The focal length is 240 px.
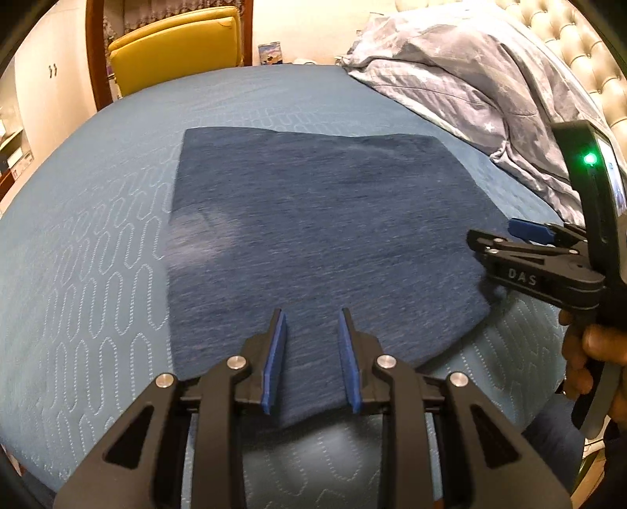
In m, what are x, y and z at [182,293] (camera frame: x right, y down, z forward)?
(-0.078, 0.022, 0.127)

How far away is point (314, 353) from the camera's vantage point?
0.376 feet

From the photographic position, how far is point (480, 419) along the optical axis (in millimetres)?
45

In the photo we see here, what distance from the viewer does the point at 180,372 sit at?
0.10 meters

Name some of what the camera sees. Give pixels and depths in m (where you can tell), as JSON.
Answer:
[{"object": "dark blue pants", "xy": [321, 234], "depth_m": 0.170}, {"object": "tufted headboard", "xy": [568, 39]}, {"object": "blue quilted bed", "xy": [98, 255]}]

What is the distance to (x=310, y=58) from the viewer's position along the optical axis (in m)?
1.61

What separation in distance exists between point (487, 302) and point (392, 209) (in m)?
0.11

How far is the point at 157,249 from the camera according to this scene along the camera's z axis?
18.8 centimetres

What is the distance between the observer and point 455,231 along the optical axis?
0.18 m

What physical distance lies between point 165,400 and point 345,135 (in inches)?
16.44

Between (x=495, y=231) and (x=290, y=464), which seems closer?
(x=290, y=464)

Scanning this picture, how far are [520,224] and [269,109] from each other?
50.1 cm

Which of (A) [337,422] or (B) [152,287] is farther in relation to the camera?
(B) [152,287]

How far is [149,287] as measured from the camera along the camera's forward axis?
0.16 m

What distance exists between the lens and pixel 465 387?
0.186ft

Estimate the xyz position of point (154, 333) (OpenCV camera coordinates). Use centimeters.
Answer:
(-11.4, 5.4, 13.9)

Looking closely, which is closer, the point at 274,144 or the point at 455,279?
the point at 455,279

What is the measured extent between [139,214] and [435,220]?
1.004 ft
